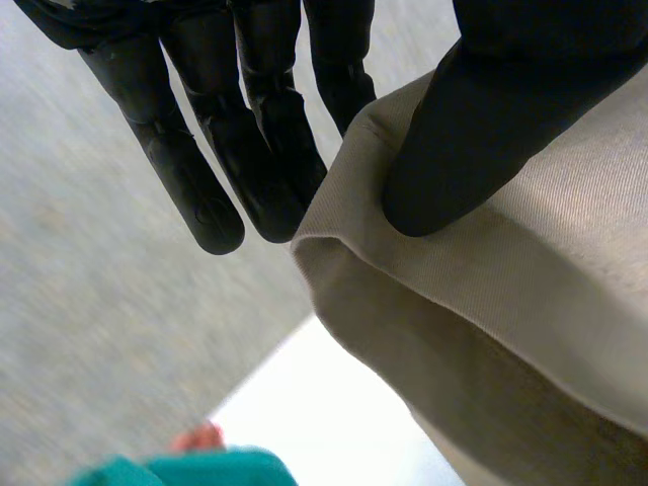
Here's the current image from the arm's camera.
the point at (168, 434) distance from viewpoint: 65.4 centimeters
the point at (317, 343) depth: 62.3 centimeters
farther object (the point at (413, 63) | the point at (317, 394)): the point at (413, 63)
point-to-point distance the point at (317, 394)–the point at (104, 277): 37.5 centimeters
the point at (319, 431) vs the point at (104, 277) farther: the point at (104, 277)
